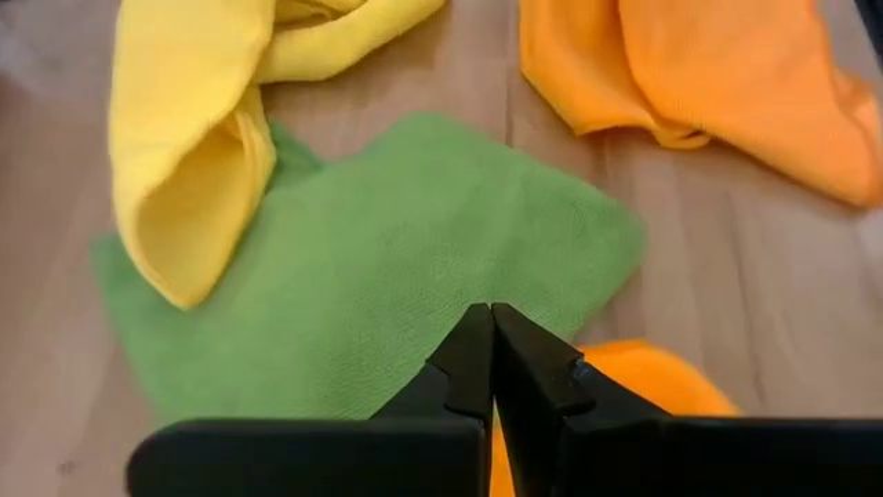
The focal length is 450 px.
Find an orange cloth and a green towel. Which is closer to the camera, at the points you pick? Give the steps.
Orange cloth: at (697, 69), depth: about 25.3 cm
Green towel: at (403, 234), depth: about 19.0 cm
Compare the depths: 19.0 < 25.3
Closer: green towel
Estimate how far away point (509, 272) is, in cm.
18.6
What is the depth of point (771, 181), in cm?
24.8
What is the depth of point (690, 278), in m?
0.226
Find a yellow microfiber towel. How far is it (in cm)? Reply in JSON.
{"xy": [203, 49], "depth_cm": 23.8}
